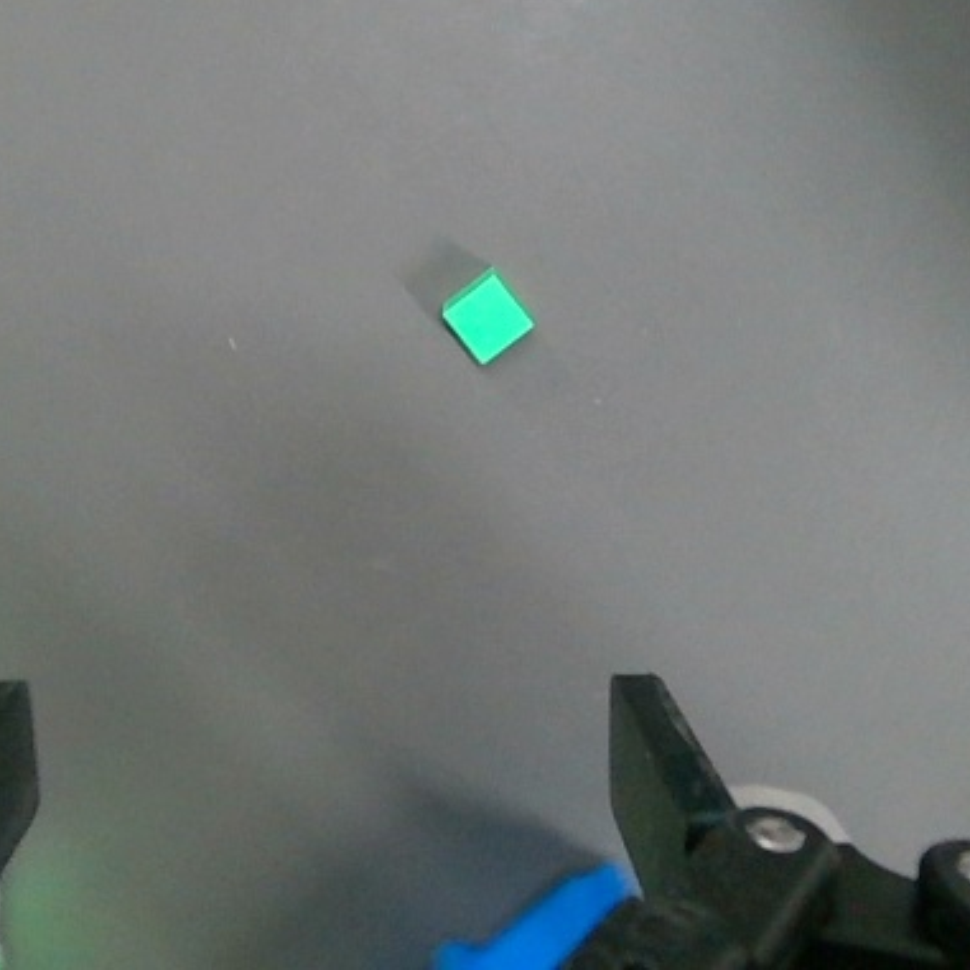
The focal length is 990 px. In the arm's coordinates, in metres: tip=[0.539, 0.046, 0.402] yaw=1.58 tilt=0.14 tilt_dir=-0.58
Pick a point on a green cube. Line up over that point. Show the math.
Green cube: pixel (485, 314)
Spot straight below the gripper: (424, 333)
Gap right in the image ~ 0.034 m
Gap up in the image ~ 0.013 m
Image right, in the arm's axes = (cos(yaw), sin(yaw)) = (cos(1.58), sin(1.58)) = (-0.009, 1.000)
Image up, in the arm's axes = (-sin(yaw), cos(yaw)) = (-1.000, -0.009)
Move = gap right * image right + gap up * image up = 0.034 * (-0.009, 1.000) + 0.013 * (-1.000, -0.009) = (-0.013, 0.034) m
Target = tip + move = (0.539, 0.046) + (-0.013, 0.034) = (0.526, 0.080) m
Length of the move = sqrt((-0.013)**2 + 0.034**2) = 0.036 m
Lined up before the move (within 0.02 m)? 0.036 >= 0.02, so no
